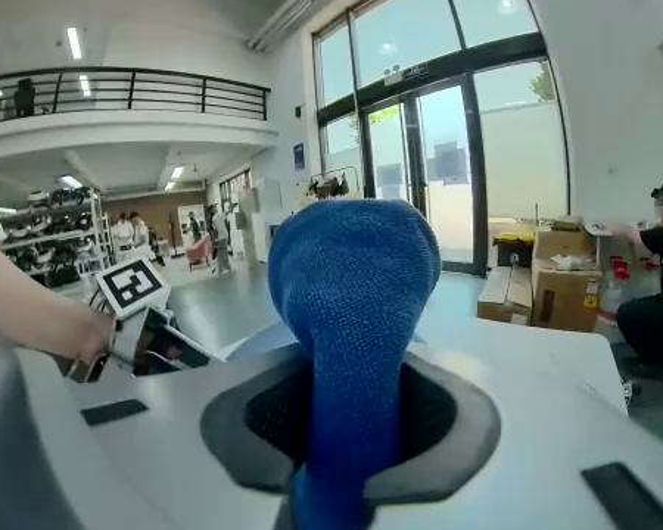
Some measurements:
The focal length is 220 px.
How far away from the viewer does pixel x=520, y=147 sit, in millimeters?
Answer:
Looks like 1616 millimeters.
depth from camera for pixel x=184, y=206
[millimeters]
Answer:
The camera is 5910 millimeters from pixel x=184, y=206.
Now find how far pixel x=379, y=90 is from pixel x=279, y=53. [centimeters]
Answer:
Just about 276 centimeters.
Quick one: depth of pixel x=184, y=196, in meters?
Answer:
Around 5.84 meters.
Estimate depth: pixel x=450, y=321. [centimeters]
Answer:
About 47 centimeters.
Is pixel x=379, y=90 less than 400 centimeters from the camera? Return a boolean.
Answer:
True
